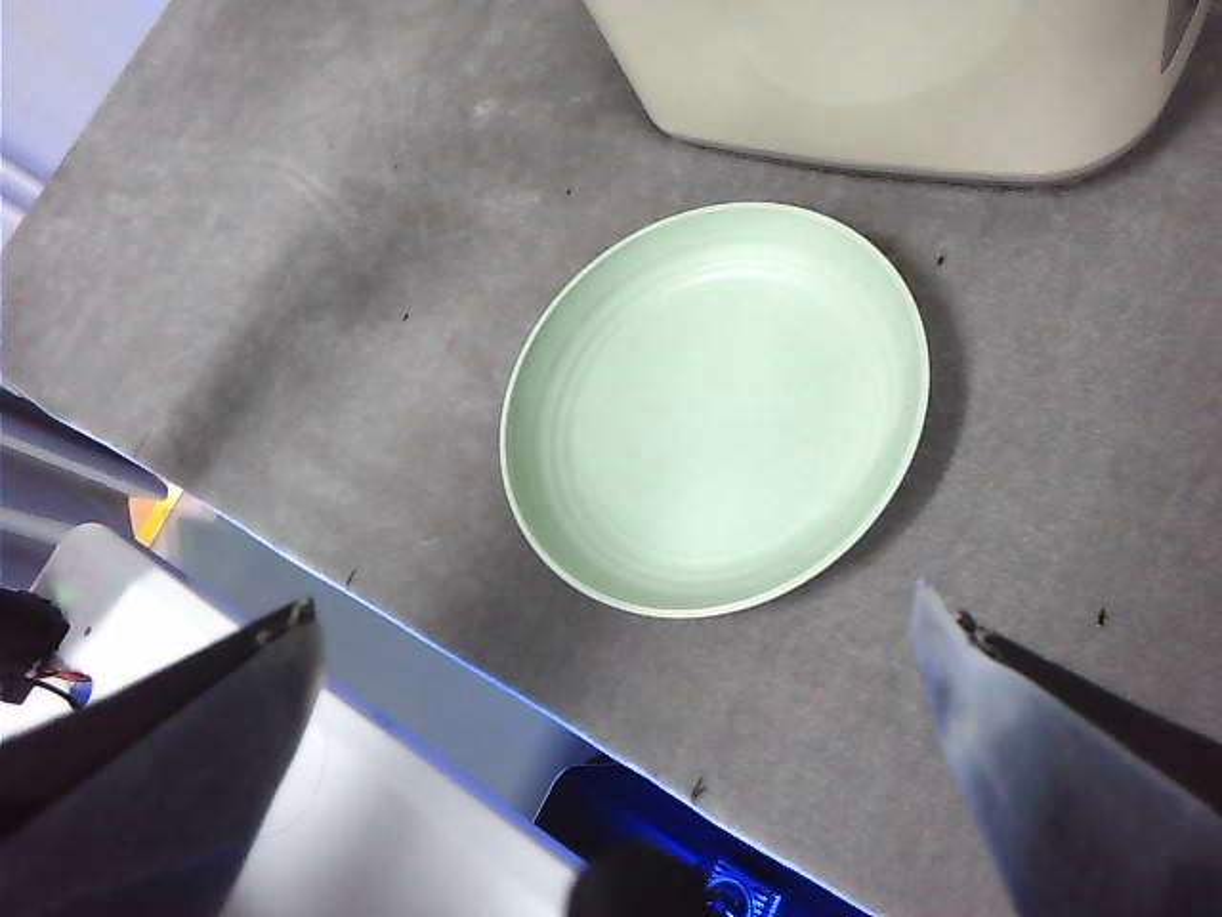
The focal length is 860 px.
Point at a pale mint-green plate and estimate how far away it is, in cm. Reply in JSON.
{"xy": [715, 415], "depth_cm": 39.7}
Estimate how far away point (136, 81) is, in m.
0.767
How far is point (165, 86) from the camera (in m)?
0.741
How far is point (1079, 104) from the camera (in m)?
0.318
